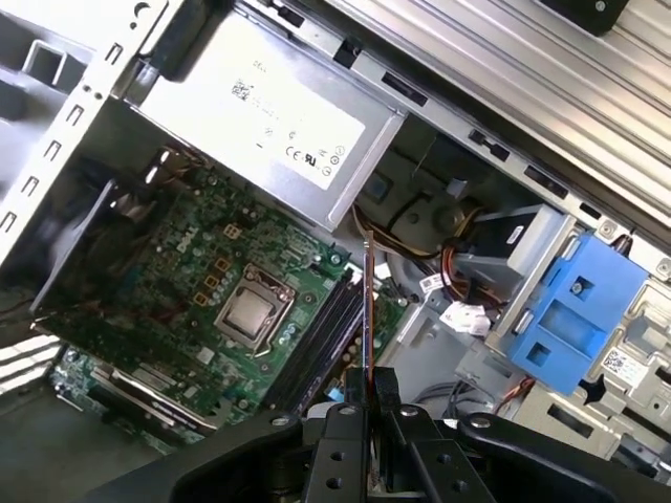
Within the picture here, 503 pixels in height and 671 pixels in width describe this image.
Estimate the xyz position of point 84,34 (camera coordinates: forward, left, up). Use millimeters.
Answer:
(376, 231, 204)

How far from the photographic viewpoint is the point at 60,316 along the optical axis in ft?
1.074

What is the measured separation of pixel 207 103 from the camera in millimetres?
230

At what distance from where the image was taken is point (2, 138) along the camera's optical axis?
375mm

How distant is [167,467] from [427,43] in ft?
1.308

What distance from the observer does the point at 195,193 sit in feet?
1.193

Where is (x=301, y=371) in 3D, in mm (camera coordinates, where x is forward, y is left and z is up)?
(373, 31, -104)

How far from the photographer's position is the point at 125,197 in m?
0.254

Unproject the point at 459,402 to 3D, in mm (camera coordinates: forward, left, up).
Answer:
(389, -117, -139)

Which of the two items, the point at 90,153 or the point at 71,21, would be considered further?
the point at 71,21

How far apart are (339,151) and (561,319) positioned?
0.509ft

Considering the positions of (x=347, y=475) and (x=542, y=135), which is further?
(x=542, y=135)

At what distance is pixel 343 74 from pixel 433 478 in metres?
0.206

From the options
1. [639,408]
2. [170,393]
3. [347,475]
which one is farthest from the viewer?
[170,393]

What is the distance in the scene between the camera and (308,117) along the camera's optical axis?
230 mm

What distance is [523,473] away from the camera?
0.308 feet

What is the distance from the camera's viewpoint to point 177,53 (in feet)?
0.733

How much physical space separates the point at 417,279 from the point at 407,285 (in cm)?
1.2

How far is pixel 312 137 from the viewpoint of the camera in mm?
231

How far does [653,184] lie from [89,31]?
543 mm

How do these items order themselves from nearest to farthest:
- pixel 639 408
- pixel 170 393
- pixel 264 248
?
pixel 639 408 → pixel 170 393 → pixel 264 248

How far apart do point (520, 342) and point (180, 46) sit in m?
0.245

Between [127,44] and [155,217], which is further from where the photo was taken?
[155,217]
